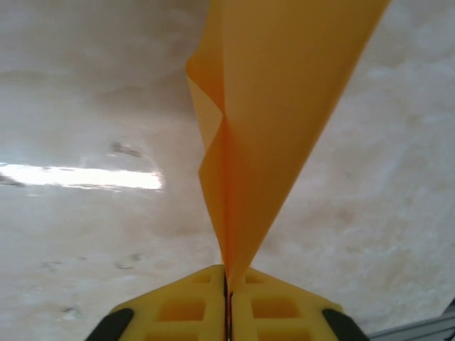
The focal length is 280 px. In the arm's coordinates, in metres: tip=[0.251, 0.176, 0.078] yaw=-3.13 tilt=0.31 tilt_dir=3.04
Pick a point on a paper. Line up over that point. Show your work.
Paper: pixel (284, 106)
Spot straight below the gripper: (187, 178)
Offset right in the image ≈ 0.007 m
Offset up in the image ≈ 0.061 m
Image right, in the arm's axes = (cos(yaw), sin(yaw)) = (cos(-3.13), sin(-3.13)) = (-1.000, -0.012)
Image up, in the arm's axes = (-sin(yaw), cos(yaw)) = (0.012, -1.000)
Move = offset right * image right + offset up * image up = 0.007 * (-1.000, -0.012) + 0.061 * (0.012, -1.000) = (-0.006, -0.061) m
Goal = tip + move = (0.251, 0.176) + (-0.006, -0.061) = (0.245, 0.115) m
Length of the move = sqrt((-0.006)^2 + (-0.061)^2) = 0.061 m
Lined up before the move (within 0.02 m)? 0.061 >= 0.02, so no
